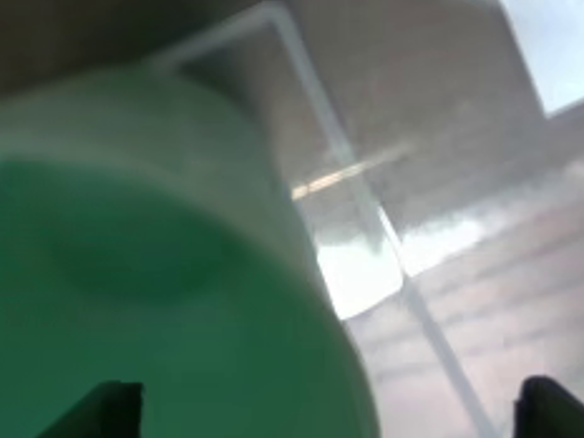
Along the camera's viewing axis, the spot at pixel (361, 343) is 19.8 centimetres out.
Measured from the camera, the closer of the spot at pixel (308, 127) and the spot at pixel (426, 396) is the spot at pixel (308, 127).
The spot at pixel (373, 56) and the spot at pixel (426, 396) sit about 8.6 centimetres from each other.
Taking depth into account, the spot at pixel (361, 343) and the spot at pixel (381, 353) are 0.6 centimetres apart.
